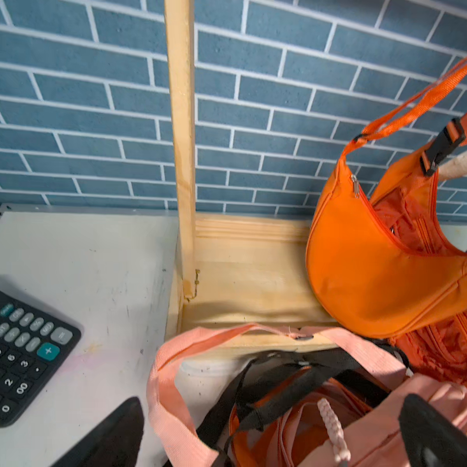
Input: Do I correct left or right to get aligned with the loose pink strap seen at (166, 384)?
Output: Left, that's it.
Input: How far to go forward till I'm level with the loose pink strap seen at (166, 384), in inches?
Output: About 4.8 inches.
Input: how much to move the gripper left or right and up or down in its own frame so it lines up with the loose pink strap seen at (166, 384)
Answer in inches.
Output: Go 4.3 inches to the left and 5.9 inches down.
